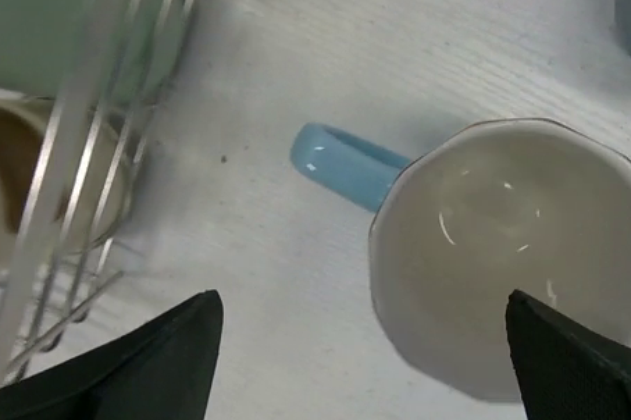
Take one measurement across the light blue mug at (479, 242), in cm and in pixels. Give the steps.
Physical span ≈ 7.9 cm
Edge pixels: (477, 125), (483, 400)
Span in pixels = √((483 − 477)² + (400 − 125)²) = 275 px
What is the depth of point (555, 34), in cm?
24.3
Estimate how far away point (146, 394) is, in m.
0.10
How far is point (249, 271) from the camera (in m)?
0.28
